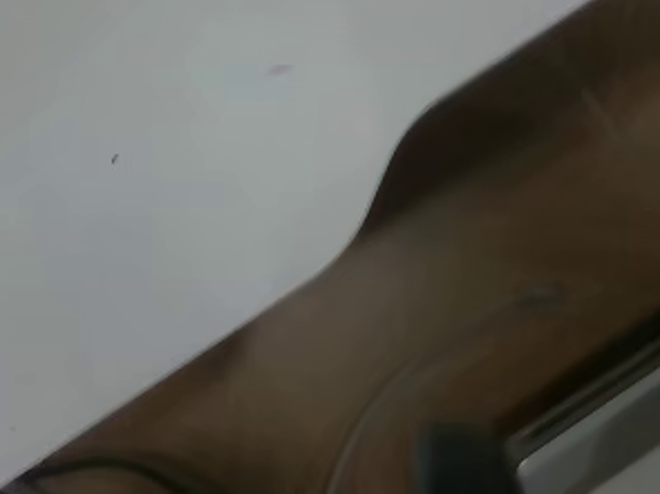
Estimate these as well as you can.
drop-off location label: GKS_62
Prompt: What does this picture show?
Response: A dim, blurry close-up of a pale surface with a curved edge over a brown surface, with a dark shape and a grey piece at the lower right.

Prompt: Which is farther away in this picture, point (562,175) or point (430,83)?
Response: Point (562,175).

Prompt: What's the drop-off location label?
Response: GKS_62

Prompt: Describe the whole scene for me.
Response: A large pale surface with a curved edge and a few small dark marks fills the upper left. Beyond it is a blurry brown surface with a thin curved line or cable across it. A dark blurry shape and a light grey piece with a dark border sit at the lower right.

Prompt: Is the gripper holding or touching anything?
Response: I can't make out anything being held or touched by the gripper.

Prompt: Which has the larger distance to the camera, point (213,86) or point (625,126)?
Response: Point (625,126).

Prompt: please estimate depth for the point @ (627,197)
I need it in cm. Round it.
Response: 119 cm.

